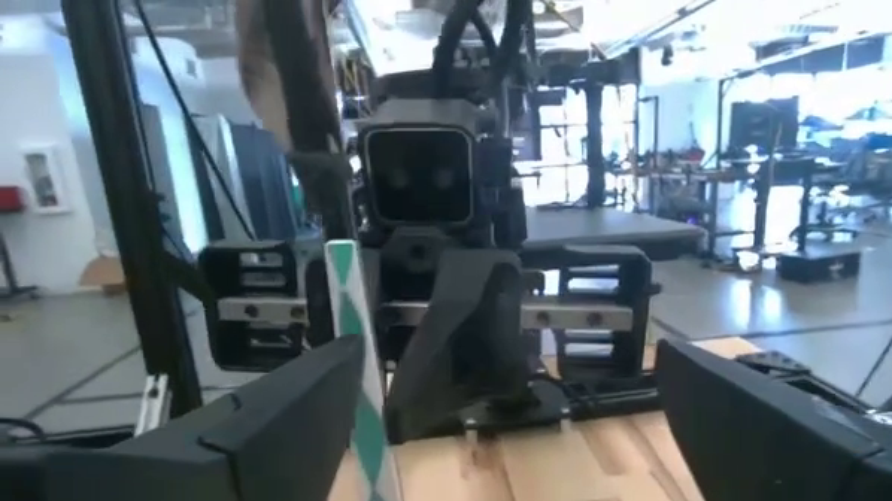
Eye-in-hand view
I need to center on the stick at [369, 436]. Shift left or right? Confirmed: left.
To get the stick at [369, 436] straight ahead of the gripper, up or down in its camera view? Camera frame says down.
